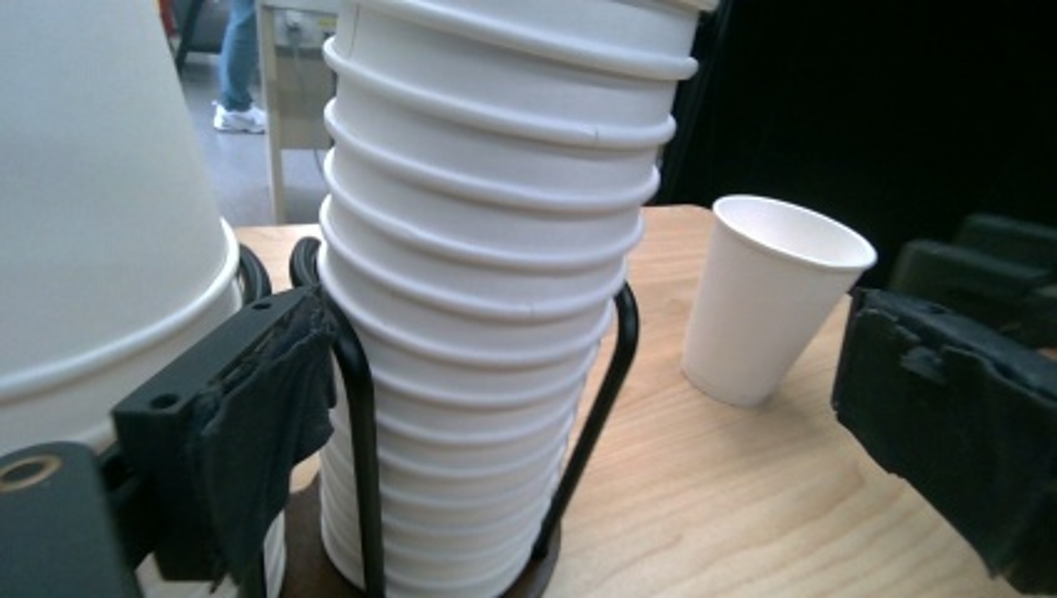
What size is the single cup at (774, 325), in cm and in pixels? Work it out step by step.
Real size ≈ 12.4 cm
Edges: (758, 402), (800, 207)
Apparent size = √((800 − 758)² + (402 − 207)²) = 199 px
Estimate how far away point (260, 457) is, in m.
0.070
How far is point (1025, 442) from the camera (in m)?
0.064
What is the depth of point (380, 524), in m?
0.162
